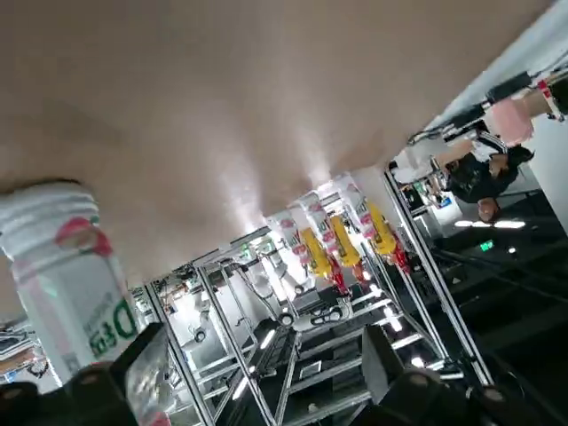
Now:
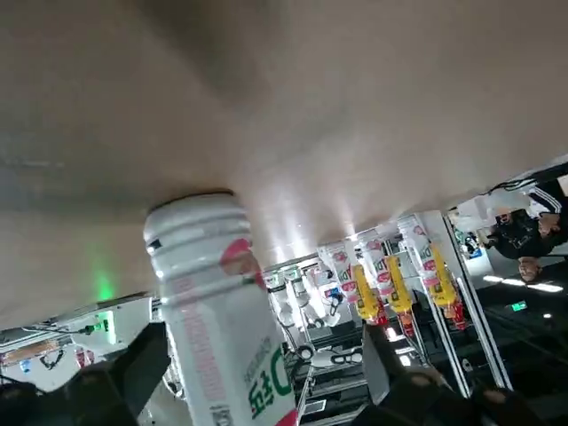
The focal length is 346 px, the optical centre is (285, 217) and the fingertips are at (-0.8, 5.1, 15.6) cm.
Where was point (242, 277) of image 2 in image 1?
[78, 250]
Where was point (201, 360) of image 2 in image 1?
[48, 321]
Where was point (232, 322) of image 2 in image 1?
[68, 287]
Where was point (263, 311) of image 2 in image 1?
[102, 274]
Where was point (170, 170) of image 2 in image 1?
out of view
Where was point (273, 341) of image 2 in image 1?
[116, 296]
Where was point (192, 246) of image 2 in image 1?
[26, 229]
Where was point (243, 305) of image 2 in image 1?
[79, 272]
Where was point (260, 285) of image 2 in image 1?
[100, 253]
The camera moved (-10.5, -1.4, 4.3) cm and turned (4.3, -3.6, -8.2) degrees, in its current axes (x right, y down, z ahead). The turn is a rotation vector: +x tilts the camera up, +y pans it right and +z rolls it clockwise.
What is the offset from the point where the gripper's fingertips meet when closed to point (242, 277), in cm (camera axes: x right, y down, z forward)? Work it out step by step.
Same point in image 1: (78, 250)
Lens distortion: small
Without the rotation = (78, 250) rotated by (-4.3, 3.6, 8.2) degrees = (101, 247)
Parallax in x = 101 - 242 = -141 px
Pixels from centre = 101 - 285 = -184 px
Depth = (focal length * move right - pixels from centre * move ahead) / parallax = (346 * (-10.5) - (-184) * 4.3) / (-141) = (-3633 - (-791.2)) / (-141) = -2841.8 / (-141) = 20.2 cm
Right of the camera = (x - centre x) * depth / focal length = (242 - 285) * 20.2 / 346 = -2.5 cm
Down from the camera = (y - centre y) * depth / focal length = (277 - 217) * 20.2 / 346 = 3.5 cm
From the fingertips = (right, down, depth) - fingertips = (-2.5, 3.5, 20.2) - (-0.8, 5.1, 15.6) = (-1.7, -1.6, 4.6) cm
Between the fingers? no
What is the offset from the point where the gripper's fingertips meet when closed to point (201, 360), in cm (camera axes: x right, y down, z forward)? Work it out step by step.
Same point in image 1: (48, 321)
Lens distortion: small
Without the rotation = (48, 321) rotated by (-4.3, 3.6, 8.2) degrees = (60, 312)
Parallax in x = 60 - 201 = -141 px
Pixels from centre = 60 - 285 = -225 px
Depth = (focal length * move right - pixels from centre * move ahead) / parallax = (346 * (-10.5) - (-225) * 4.3) / (-141) = (-3633 - (-967.5)) / (-141) = -2665.5 / (-141) = 18.9 cm
Right of the camera = (x - centre x) * depth / focal length = (201 - 285) * 18.9 / 346 = -4.6 cm
Down from the camera = (y - centre y) * depth / focal length = (360 - 217) * 18.9 / 346 = 7.8 cm
From the fingertips = (right, down, depth) - fingertips = (-4.6, 7.8, 18.9) - (-0.8, 5.1, 15.6) = (-3.8, 2.7, 3.3) cm
Between the fingers? no
